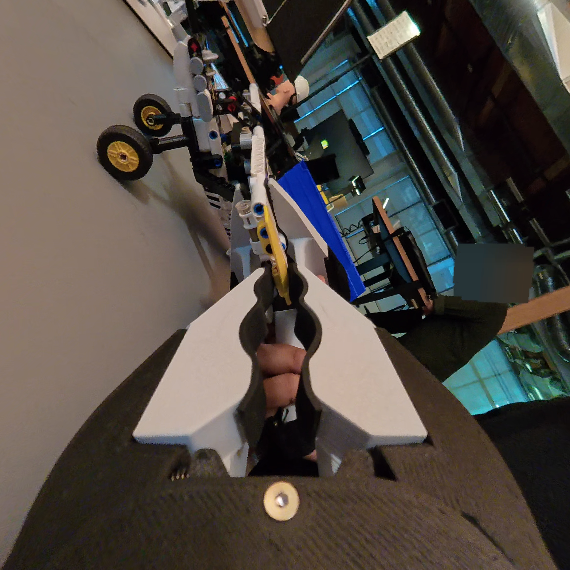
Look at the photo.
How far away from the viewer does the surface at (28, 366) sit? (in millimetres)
Around 102mm
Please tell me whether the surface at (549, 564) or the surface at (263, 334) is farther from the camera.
The surface at (263, 334)
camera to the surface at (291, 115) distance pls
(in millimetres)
Around 5154mm
